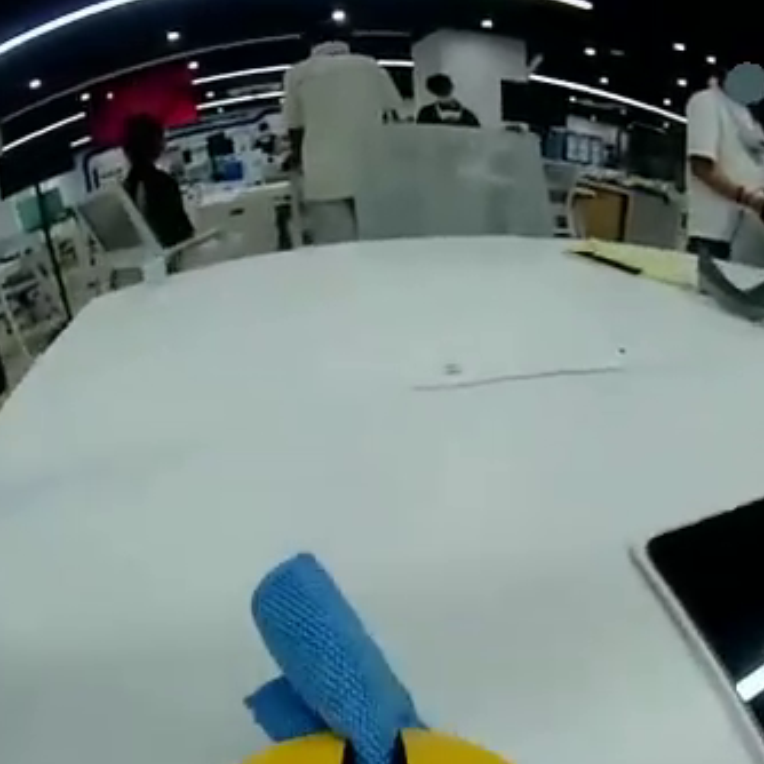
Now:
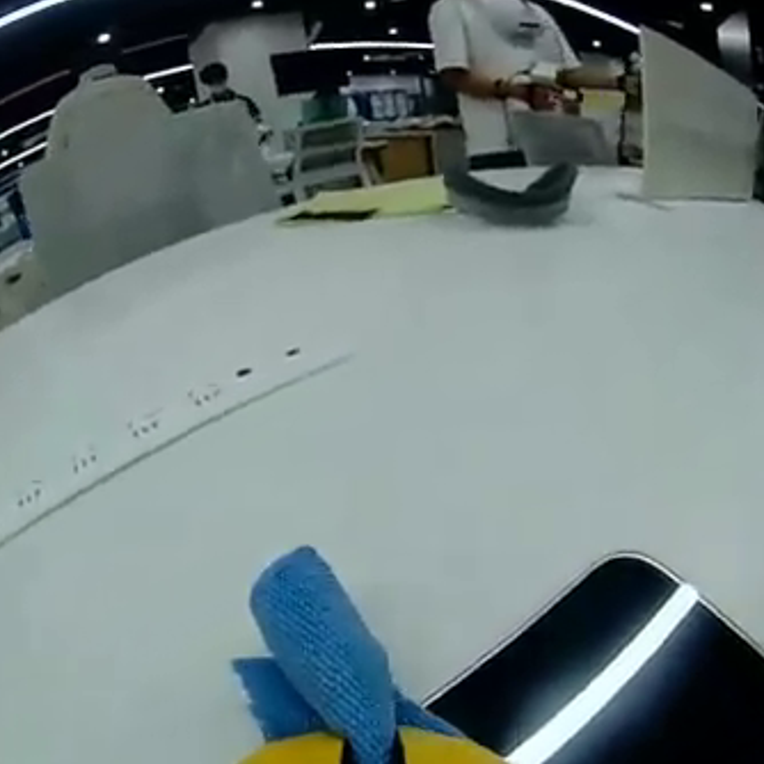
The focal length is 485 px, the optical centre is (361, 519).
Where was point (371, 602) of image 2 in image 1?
[726, 467]
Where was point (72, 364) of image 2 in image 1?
[451, 298]
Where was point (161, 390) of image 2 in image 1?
[562, 341]
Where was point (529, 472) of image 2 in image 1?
out of view
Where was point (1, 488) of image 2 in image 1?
[448, 354]
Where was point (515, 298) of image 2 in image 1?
[751, 366]
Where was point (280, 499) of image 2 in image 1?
[672, 418]
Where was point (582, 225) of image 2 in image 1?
out of view
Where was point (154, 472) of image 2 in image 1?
[590, 383]
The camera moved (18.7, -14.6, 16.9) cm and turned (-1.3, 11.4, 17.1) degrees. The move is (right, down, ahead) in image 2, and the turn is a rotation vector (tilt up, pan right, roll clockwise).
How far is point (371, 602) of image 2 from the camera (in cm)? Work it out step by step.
In image 1: (726, 467)
Lens distortion: too large to triangulate
Estimated depth ≈ 16.5 cm
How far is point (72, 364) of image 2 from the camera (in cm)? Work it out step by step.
In image 1: (451, 298)
Lens distortion: too large to triangulate
Estimated depth ≈ 37.8 cm
